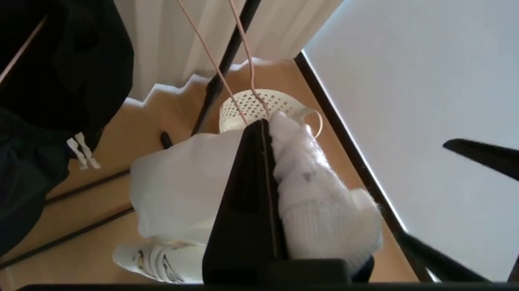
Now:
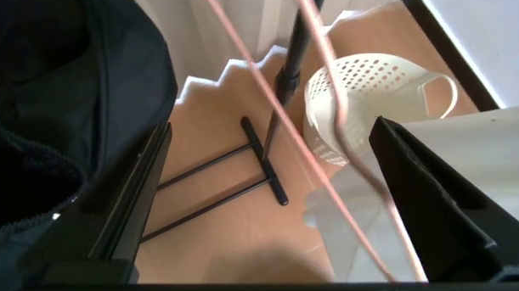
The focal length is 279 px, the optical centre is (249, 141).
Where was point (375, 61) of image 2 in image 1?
[272, 96]
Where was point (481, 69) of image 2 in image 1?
[342, 112]
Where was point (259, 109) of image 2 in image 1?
[177, 127]
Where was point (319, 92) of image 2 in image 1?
[230, 116]
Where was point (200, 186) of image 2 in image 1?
[115, 193]
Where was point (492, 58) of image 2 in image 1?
[347, 106]
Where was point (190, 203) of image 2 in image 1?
[103, 210]
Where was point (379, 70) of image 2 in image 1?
[274, 104]
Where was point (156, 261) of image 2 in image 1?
[59, 270]
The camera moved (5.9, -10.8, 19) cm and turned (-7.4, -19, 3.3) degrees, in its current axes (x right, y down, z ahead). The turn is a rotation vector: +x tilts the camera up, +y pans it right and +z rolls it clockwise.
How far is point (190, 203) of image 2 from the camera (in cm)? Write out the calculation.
Match in image 1: (103, 210)
Lens distortion: small
With the camera's turn undone = (103, 210) rotated by (7.4, 19, -3.3) degrees = (211, 172)
Shift in y = 172 - 203 = -31 px
Pixels from centre = 172 - 141 = 31 px
Depth = (focal length * move down - pixels from centre * move ahead) / shift = (279 * (-10.8) - 31 * 19) / (-31) = (-3013.2 - 589) / (-31) = -3602.2 / (-31) = 116.2 cm
